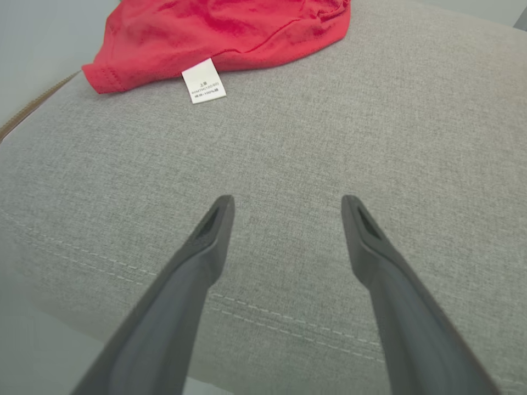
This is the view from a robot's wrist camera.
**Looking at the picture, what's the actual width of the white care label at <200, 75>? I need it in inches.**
1.0

